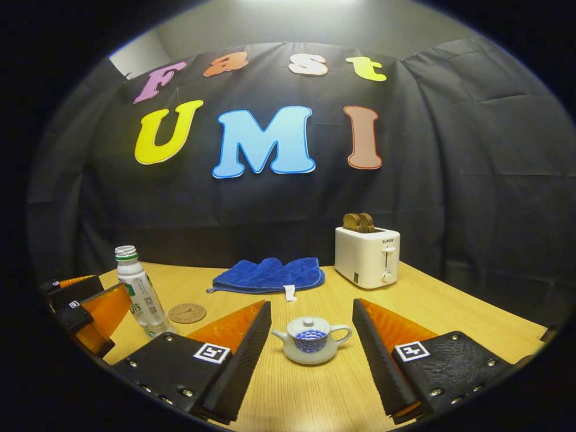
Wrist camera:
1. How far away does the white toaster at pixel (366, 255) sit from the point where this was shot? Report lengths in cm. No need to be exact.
46
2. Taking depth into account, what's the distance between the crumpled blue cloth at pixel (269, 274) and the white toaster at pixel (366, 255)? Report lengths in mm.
279
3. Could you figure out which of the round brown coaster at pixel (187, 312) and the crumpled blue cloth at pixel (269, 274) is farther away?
crumpled blue cloth
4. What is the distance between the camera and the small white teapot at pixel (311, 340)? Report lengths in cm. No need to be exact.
19
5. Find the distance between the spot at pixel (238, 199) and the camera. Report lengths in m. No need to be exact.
0.71
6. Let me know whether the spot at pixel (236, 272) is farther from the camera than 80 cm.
nope
